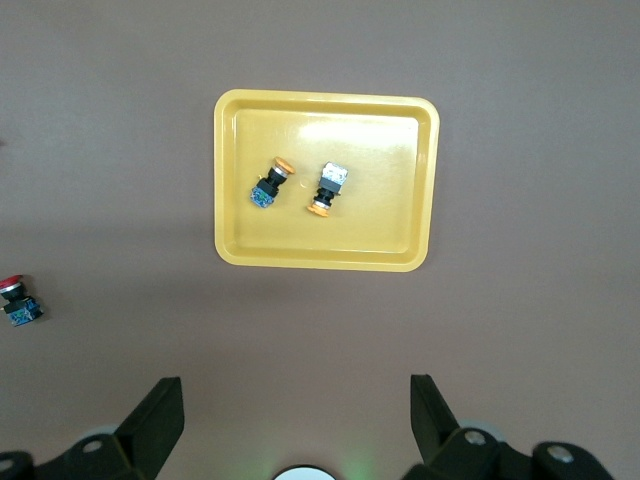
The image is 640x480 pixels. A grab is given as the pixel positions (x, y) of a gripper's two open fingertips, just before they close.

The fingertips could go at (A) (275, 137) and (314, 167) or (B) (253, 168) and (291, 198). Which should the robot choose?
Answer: B

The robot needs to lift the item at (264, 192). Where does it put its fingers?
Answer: [[258, 173], [286, 192]]

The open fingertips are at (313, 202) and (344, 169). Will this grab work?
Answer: No

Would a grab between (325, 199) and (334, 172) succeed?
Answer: No

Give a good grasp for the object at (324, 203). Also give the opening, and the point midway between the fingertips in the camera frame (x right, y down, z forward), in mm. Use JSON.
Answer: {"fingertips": [[311, 182], [343, 196]], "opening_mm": 54, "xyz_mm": [8, -82, 606]}

